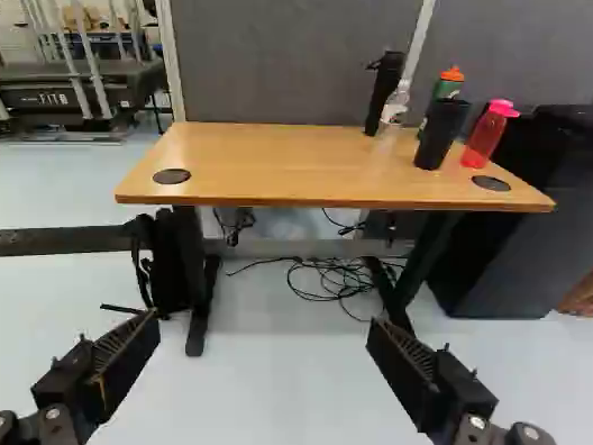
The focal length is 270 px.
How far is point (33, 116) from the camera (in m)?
2.635
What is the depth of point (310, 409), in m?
0.911
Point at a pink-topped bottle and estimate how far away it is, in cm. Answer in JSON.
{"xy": [489, 130], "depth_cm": 69.8}
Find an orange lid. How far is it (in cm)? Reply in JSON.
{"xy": [453, 74], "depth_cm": 80.0}
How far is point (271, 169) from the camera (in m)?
0.723
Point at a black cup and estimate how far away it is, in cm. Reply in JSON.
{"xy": [446, 116], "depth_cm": 64.6}
